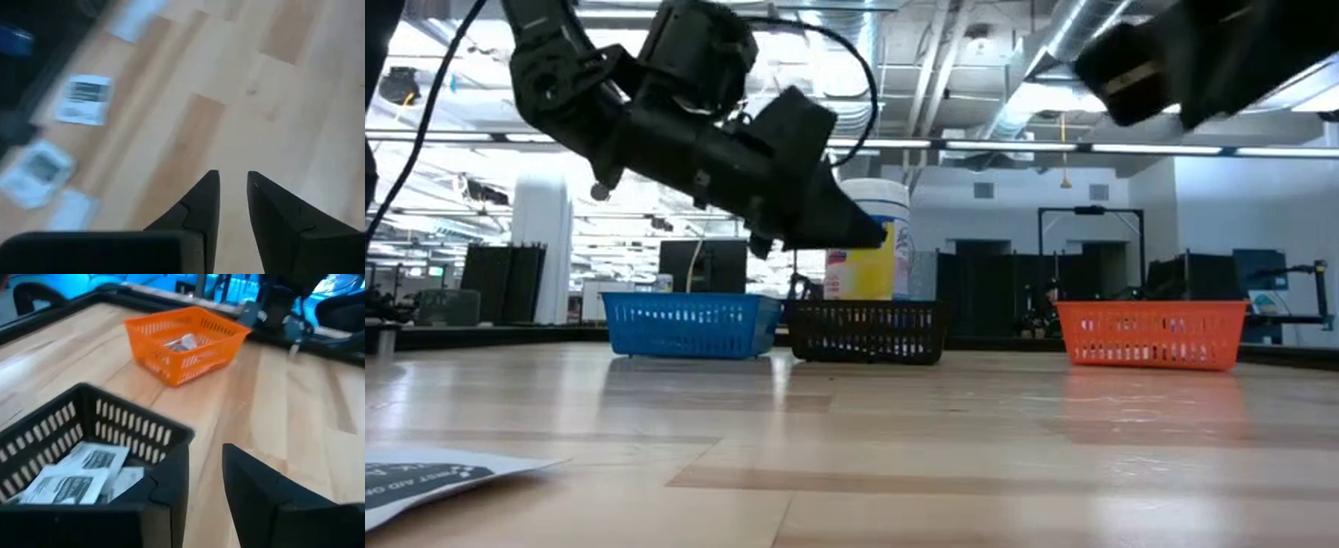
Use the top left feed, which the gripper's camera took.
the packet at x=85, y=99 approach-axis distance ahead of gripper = 16.4 centimeters.
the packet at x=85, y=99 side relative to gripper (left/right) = Left.
